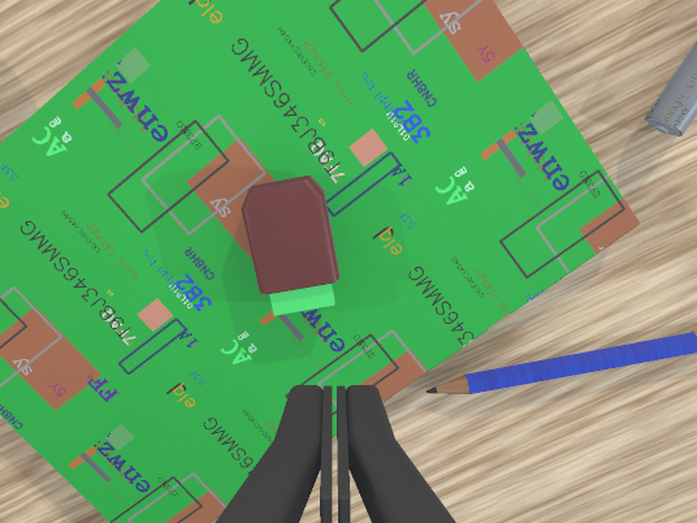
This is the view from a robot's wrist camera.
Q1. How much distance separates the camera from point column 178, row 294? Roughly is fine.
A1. Approx. 218mm

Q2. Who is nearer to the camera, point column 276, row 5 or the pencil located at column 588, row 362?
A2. Point column 276, row 5

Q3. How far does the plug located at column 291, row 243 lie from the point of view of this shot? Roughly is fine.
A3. Approx. 198mm

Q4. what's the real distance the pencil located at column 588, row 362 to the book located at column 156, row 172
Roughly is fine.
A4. Approx. 185mm

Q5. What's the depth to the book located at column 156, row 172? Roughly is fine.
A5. Approx. 206mm

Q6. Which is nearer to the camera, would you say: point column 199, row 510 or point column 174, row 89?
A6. Point column 174, row 89

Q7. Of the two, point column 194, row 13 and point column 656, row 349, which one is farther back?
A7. Point column 656, row 349

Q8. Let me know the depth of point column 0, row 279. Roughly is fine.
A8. Approx. 214mm

